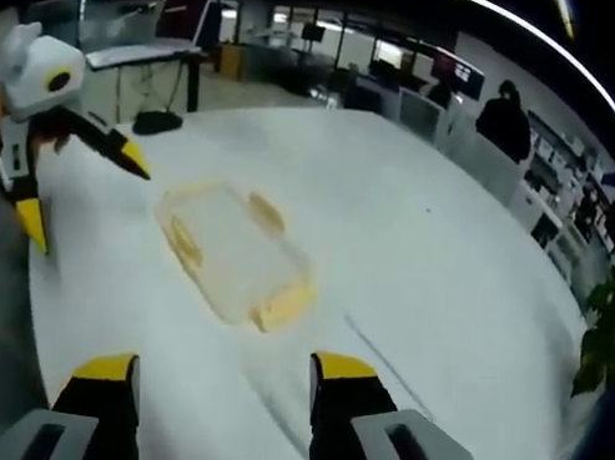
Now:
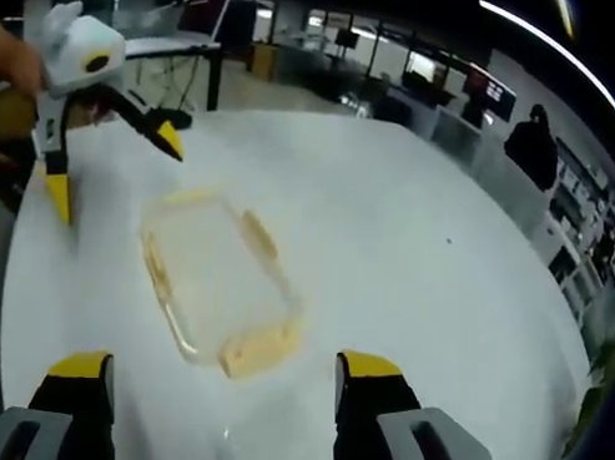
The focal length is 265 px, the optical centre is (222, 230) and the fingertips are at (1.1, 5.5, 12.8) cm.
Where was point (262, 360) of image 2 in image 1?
[288, 314]
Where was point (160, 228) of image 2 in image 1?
[177, 214]
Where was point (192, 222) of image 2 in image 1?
[205, 207]
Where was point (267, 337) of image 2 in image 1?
[290, 294]
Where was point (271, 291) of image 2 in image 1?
[284, 259]
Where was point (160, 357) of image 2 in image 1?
[196, 323]
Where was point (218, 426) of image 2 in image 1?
[260, 375]
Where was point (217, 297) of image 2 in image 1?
[240, 266]
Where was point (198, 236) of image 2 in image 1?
[213, 217]
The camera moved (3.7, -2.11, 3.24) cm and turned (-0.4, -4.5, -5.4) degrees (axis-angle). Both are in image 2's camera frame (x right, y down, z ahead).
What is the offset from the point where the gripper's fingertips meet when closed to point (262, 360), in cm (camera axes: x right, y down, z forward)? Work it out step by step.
In image 1: (288, 314)
Lens distortion: large, but it has little effect on this depth
Corrected for the turn = (288, 314) rotated by (0.4, 4.5, 5.4) degrees = (302, 321)
Shift in x = 302 − 262 = 40 px
Pixels from centre = 302 − 222 = 80 px
Depth = (focal length × move right − pixels from centre × move ahead) / shift = (265 × 3.7 − 80 × 3.24) / 40 = (980.5 − 259.2) / 40 = 721.3 / 40 = 18.0 cm
Right of the camera ≈ 3.0 cm
Down from the camera ≈ 9.8 cm
Offset = (right, down, depth) − fingertips = (3.0, 9.8, 18.0) − (1.1, 5.5, 12.8) = (1.9, 4.3, 5.2) cm
If I closed now, would that point be between the fingertips? no
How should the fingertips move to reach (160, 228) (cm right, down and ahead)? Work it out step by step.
In image 1: (177, 214)
Lens distortion: small
Corrected for the turn = (177, 214) rotated by (0.4, 4.5, 5.4) degrees = (200, 209)
Shift in x = 200 − 160 = 40 px
Pixels from centre = 200 − 222 = -22 px
Depth = (focal length × move right − pixels from centre × move ahead) / shift = (265 × 3.7 − (-22) × 3.24) / 40 = (980.5 − (-71.28)) / 40 = 1051.78 / 40 = 26.3 cm
Right of the camera ≈ -6.3 cm
Down from the camera ≈ -0.2 cm
Offset = (right, down, depth) − fingertips = (-6.3, -0.2, 26.3) − (1.1, 5.5, 12.8) = (-7.4, -5.7, 13.5) cm
If I closed now, would that point be between the fingertips? no
